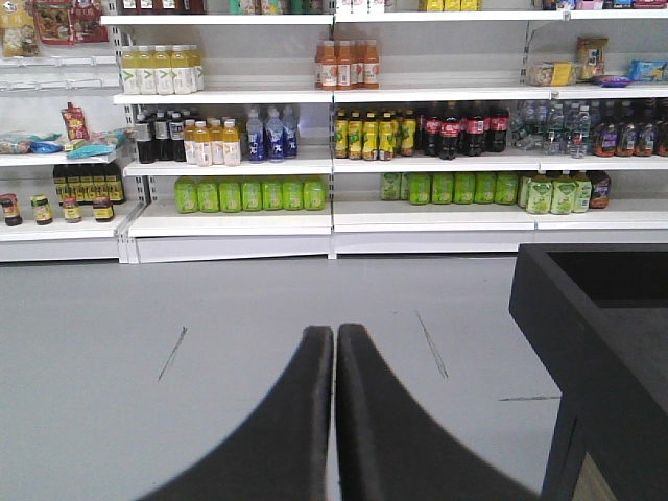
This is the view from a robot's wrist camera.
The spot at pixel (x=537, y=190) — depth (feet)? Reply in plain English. Relative to the camera, the spot at pixel (x=537, y=190) sits at a depth of 8 ft.
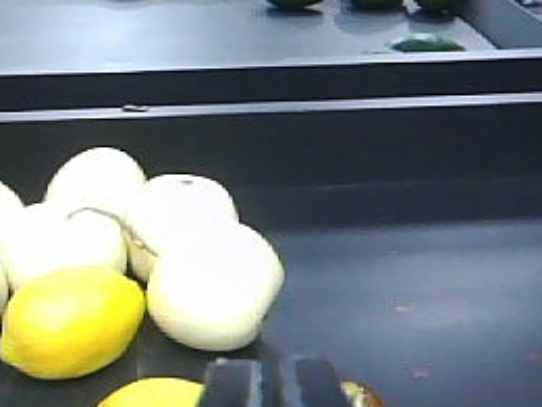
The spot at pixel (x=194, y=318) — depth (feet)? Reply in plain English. Relative to the camera, the spot at pixel (x=194, y=318) sits at a depth of 2 ft.
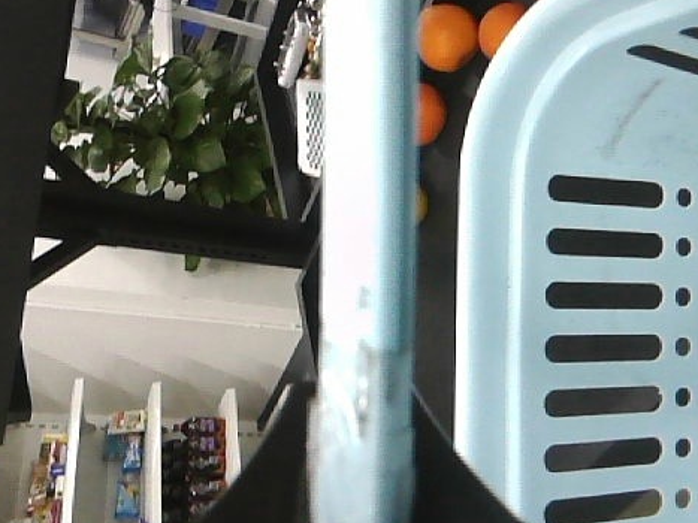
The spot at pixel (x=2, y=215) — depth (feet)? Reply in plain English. Relative to the camera, the spot at pixel (x=2, y=215) sits at a depth of 3 ft.
